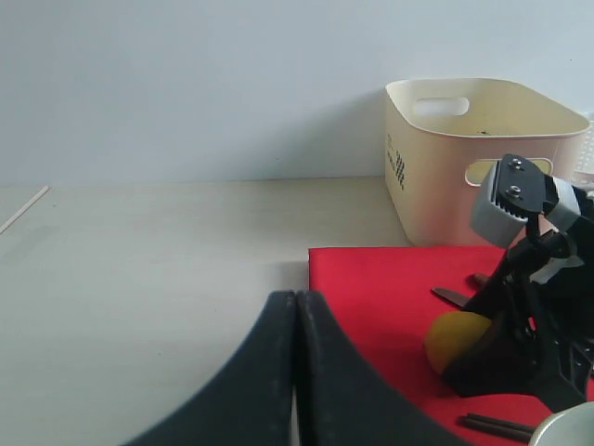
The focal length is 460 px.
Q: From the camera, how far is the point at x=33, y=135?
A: 25.5in
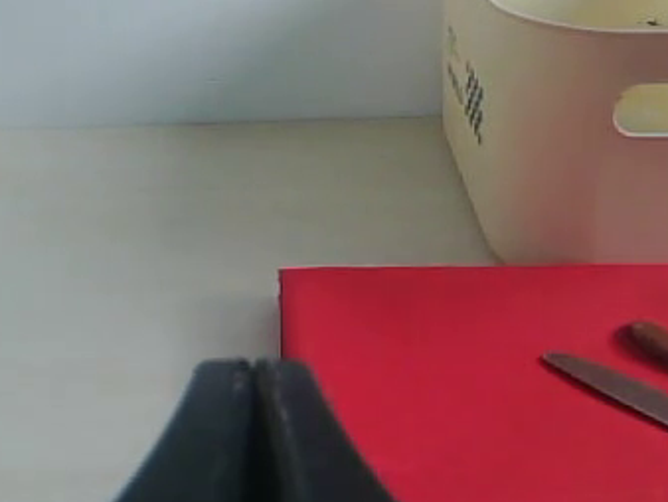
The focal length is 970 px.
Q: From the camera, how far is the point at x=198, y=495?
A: 3.4in
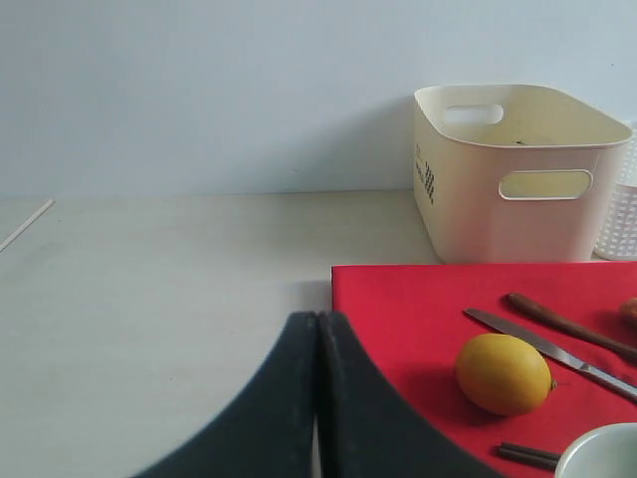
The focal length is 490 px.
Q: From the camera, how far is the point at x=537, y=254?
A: 17.7in
